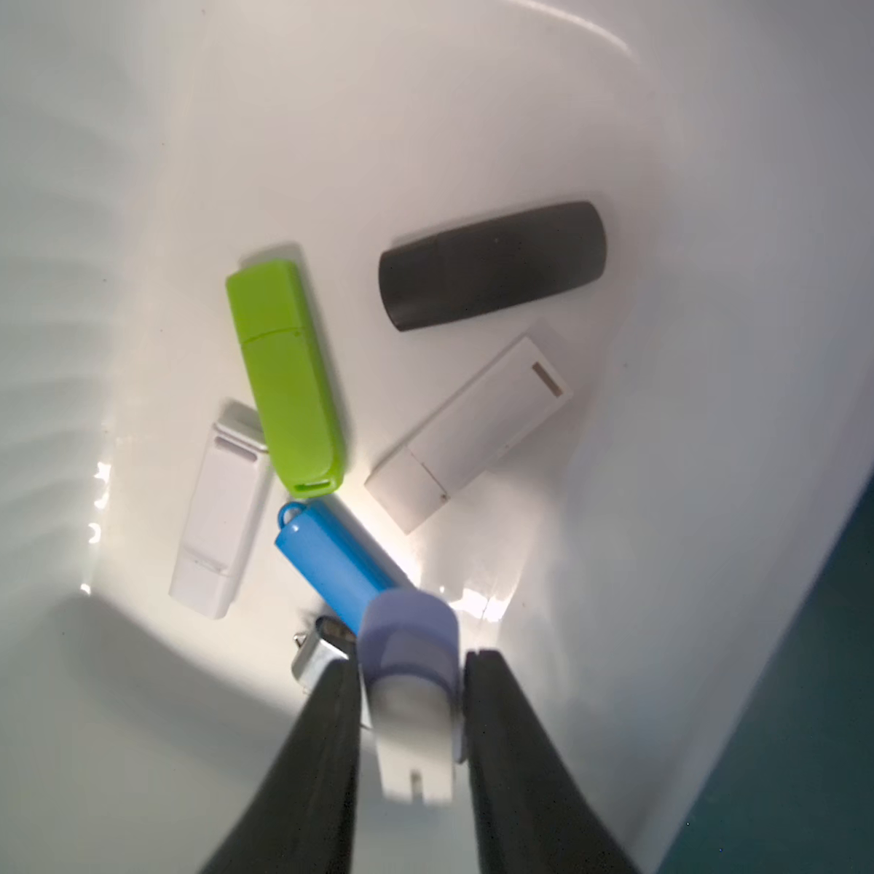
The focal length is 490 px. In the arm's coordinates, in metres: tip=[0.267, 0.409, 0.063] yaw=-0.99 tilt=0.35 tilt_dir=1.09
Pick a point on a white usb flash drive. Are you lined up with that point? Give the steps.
White usb flash drive: pixel (513, 395)
Spot straight below the gripper: (405, 696)
Error right in the picture ~ 0.020 m
Error up in the picture ~ 0.050 m
Picture right, in the arm's axes = (cos(yaw), sin(yaw)) = (cos(-0.99), sin(-0.99)) = (0.549, -0.836)
Picture up, in the arm's axes = (-sin(yaw), cos(yaw)) = (0.836, 0.549)
Move = error right * picture right + error up * picture up = 0.020 * (0.549, -0.836) + 0.050 * (0.836, 0.549) = (0.053, 0.011) m
New position = tip + move = (0.267, 0.409) + (0.053, 0.011) = (0.320, 0.420) m
Distance to move = sqrt(0.053**2 + 0.011**2) = 0.054 m
Lined up (within 0.02 m)? 0.054 >= 0.02, so no
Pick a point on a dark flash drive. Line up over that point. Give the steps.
Dark flash drive: pixel (503, 262)
Spot straight below the gripper: (405, 696)
Error right in the picture ~ 0.016 m
Error up in the picture ~ 0.079 m
Picture right, in the arm's axes = (cos(yaw), sin(yaw)) = (cos(-0.99), sin(-0.99)) = (0.549, -0.836)
Picture up, in the arm's axes = (-sin(yaw), cos(yaw)) = (0.836, 0.549)
Move = error right * picture right + error up * picture up = 0.016 * (0.549, -0.836) + 0.079 * (0.836, 0.549) = (0.075, 0.030) m
New position = tip + move = (0.267, 0.409) + (0.075, 0.030) = (0.342, 0.439) m
Distance to move = sqrt(0.075**2 + 0.030**2) = 0.081 m
Lined up to begin with (within 0.02 m)? 0.081 >= 0.02, so no
